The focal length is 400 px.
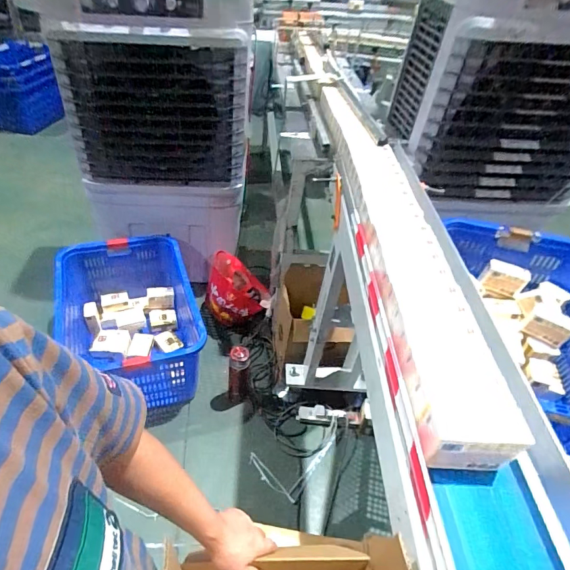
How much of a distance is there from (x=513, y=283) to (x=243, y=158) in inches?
40.89

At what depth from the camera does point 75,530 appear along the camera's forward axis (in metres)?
0.24

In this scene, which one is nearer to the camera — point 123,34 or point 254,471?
point 123,34

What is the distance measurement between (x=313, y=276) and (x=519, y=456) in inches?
41.51

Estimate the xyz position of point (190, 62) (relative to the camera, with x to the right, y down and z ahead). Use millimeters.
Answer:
(-309, -701, 1317)

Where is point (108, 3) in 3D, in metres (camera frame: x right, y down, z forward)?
(-0.488, -0.763, 1.125)

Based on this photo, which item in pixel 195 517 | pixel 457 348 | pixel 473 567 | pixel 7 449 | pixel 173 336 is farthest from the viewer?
pixel 173 336

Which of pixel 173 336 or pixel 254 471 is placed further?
pixel 173 336

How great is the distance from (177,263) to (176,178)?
1.138 ft

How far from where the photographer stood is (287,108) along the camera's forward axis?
1635 mm

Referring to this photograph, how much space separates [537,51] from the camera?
124.7 centimetres

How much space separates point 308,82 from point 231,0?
42.8cm

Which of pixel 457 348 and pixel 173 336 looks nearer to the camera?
pixel 457 348

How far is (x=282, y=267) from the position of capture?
1.56 meters

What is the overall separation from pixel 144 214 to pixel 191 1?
2.620 ft

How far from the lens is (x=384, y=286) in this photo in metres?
0.75

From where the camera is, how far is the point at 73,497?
0.824 ft

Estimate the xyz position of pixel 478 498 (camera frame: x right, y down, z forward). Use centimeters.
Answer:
(26.9, 30.1, 56.0)

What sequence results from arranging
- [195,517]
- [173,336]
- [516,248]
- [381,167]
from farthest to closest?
1. [173,336]
2. [516,248]
3. [381,167]
4. [195,517]

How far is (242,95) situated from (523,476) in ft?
4.40

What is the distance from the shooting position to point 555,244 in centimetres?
131.5

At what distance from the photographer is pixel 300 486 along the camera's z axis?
1.34 metres

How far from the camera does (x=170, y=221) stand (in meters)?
1.73
